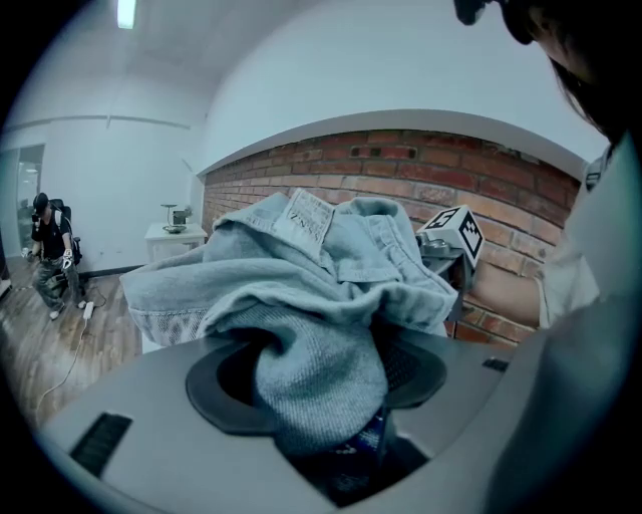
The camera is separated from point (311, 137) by 52.9 cm.
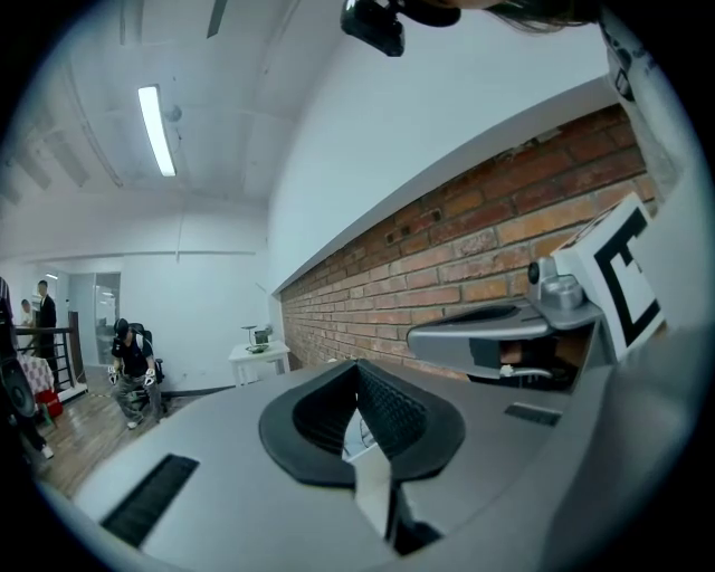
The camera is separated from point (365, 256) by 74.1 cm.
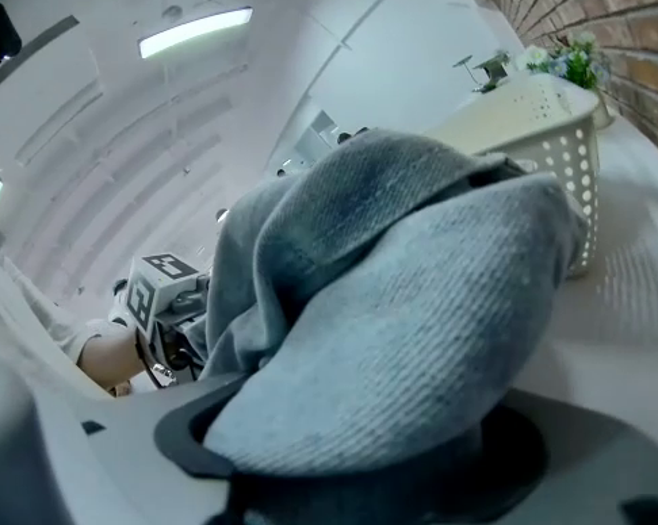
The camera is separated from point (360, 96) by 236.3 cm.
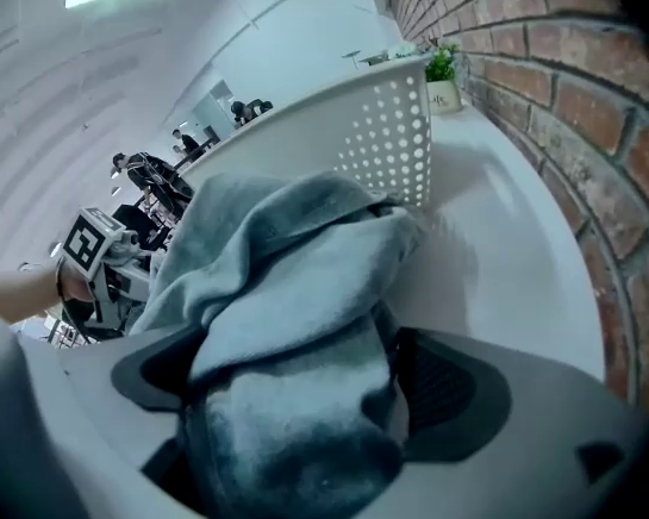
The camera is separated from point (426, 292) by 13.7 cm.
